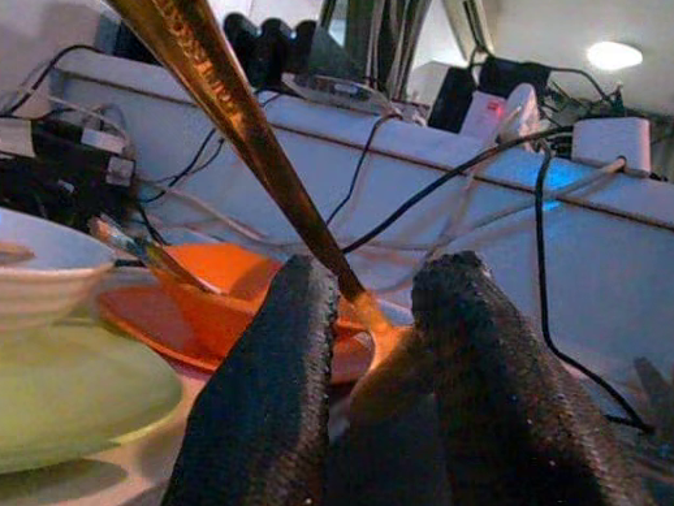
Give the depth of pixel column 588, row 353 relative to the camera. 19.4 inches
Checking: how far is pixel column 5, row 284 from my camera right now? 8.9 inches
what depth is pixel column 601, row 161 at 18.4 inches
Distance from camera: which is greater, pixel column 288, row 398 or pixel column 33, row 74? pixel column 33, row 74
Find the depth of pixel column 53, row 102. 30.1 inches
